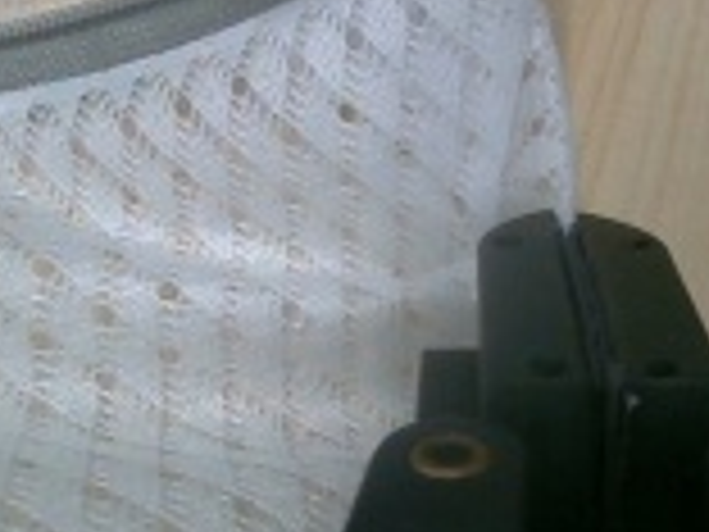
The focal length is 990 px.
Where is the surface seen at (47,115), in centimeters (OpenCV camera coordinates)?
(-3.5, -1.8, 12.0)

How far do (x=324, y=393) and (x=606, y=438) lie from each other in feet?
0.12

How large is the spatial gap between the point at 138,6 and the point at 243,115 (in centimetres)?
1.8

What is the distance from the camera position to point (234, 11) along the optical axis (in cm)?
12.2

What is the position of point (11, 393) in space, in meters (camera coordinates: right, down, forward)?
(-0.035, 0.013, 0.108)

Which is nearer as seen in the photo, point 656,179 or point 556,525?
point 556,525

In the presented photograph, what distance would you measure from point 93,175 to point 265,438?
0.04m

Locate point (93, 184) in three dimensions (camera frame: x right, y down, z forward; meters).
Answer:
(-0.030, -0.010, 0.119)

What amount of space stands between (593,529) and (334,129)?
0.06 m

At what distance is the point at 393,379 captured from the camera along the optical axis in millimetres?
102

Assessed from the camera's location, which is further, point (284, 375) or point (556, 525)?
point (284, 375)

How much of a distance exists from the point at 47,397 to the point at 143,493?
15 mm

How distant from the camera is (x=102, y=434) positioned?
104mm

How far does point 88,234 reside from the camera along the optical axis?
0.12 metres

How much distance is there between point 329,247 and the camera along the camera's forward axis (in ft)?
0.38

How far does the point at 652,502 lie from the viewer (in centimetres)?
7.4

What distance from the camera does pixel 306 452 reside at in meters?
0.10

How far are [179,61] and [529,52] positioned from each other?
0.141 ft

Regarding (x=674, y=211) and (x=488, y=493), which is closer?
(x=488, y=493)

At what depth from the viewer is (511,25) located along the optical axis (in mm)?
124

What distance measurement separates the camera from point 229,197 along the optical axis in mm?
117
